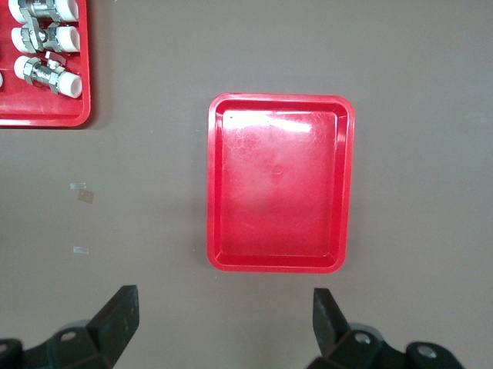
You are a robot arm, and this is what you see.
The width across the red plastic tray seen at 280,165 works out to 26.3 centimetres.
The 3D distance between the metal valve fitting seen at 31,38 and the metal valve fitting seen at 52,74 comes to 5.9 centimetres.
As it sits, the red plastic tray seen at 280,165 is 3.4 centimetres tall.
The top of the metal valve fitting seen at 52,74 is 5.2 centimetres above the work surface.
